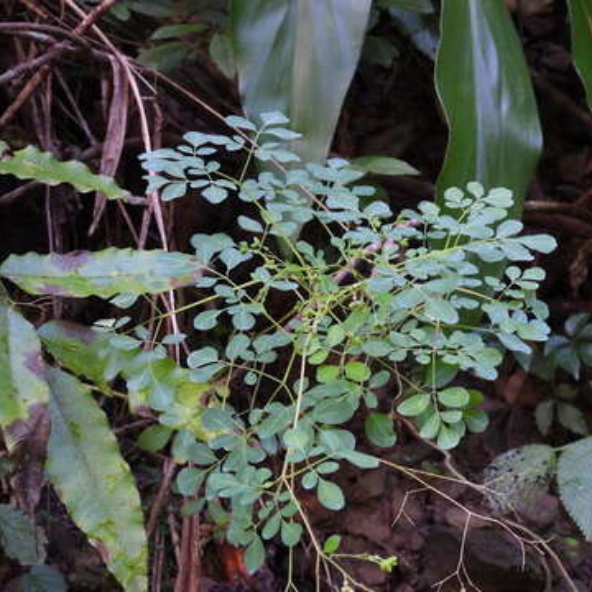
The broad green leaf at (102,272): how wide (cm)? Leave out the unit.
3.6

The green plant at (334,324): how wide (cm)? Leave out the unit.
32.7

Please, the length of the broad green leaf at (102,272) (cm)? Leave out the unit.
15.7

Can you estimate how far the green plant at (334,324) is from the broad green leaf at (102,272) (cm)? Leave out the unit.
18.9

